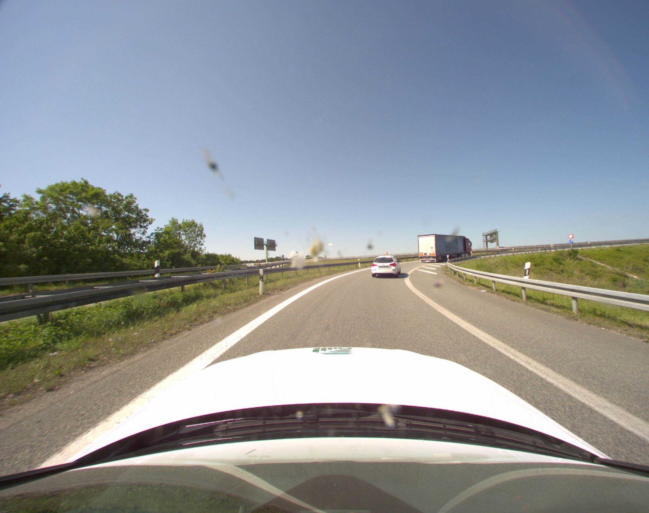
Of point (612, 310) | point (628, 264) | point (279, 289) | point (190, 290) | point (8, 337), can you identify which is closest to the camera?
point (8, 337)

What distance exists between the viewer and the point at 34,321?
474cm

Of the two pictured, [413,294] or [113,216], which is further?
[113,216]

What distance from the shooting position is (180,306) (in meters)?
7.27

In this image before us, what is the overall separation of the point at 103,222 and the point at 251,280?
16.9 meters

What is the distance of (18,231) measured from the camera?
14.2 metres

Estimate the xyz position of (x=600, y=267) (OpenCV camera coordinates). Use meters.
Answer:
(45.60, 2.07, 40.76)

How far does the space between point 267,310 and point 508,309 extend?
6911 millimetres

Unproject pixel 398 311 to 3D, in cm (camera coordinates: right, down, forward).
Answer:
(195, 156, 684)

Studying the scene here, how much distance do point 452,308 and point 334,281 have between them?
8.05 m

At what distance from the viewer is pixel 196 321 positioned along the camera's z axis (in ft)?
19.4

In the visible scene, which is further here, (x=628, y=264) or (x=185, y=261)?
(x=628, y=264)

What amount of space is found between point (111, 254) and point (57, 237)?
3.05 metres

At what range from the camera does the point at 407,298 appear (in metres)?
8.71

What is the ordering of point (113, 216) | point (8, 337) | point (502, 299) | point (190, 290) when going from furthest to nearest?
point (113, 216) > point (190, 290) > point (502, 299) > point (8, 337)

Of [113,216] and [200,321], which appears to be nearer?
[200,321]

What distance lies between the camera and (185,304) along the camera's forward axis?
281 inches

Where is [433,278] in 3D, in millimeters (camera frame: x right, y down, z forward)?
(6658, 1506, 15507)

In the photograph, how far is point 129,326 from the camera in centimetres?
541

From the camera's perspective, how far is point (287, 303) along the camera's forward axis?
804 cm

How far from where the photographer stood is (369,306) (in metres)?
7.44

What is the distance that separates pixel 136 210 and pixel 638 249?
82620mm

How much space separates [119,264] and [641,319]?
26406 mm
